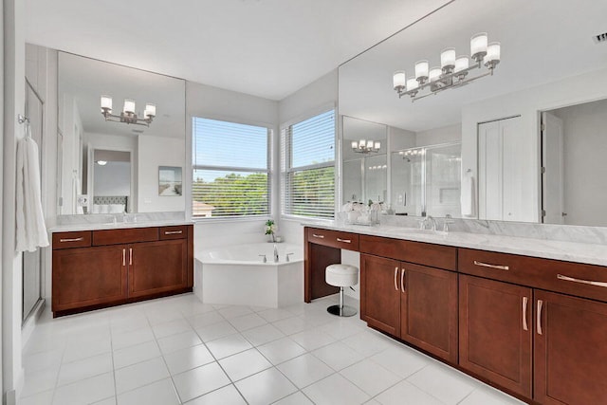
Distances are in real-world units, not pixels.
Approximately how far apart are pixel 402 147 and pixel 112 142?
3302 mm

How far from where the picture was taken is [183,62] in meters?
3.34

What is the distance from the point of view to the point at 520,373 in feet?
5.16

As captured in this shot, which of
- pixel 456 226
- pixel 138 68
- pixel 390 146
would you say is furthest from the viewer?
pixel 138 68

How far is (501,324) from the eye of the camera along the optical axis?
64.9 inches

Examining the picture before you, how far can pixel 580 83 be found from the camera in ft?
5.85

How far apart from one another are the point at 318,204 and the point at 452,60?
2220 mm

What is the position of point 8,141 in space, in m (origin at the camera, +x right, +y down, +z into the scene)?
(-1.72, -0.35, 1.68)

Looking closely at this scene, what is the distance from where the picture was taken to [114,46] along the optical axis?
2998 mm

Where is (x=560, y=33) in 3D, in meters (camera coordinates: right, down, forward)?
(1.66, -1.09, 1.87)

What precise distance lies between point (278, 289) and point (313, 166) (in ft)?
5.66

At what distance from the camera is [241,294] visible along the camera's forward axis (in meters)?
3.18

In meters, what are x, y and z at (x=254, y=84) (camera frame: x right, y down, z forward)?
(-0.68, -1.63, 3.99)

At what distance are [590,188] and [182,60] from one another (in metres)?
3.80

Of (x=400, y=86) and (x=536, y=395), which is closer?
(x=536, y=395)

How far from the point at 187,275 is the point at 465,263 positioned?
3.04 meters

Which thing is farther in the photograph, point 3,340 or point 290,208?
point 290,208

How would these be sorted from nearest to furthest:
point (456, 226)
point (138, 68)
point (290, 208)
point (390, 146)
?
1. point (456, 226)
2. point (390, 146)
3. point (138, 68)
4. point (290, 208)

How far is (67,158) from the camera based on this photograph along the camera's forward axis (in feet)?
10.5

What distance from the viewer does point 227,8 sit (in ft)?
7.83

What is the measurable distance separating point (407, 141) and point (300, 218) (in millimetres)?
1990

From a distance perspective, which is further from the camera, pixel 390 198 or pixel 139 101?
pixel 139 101

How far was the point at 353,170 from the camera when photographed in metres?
3.33
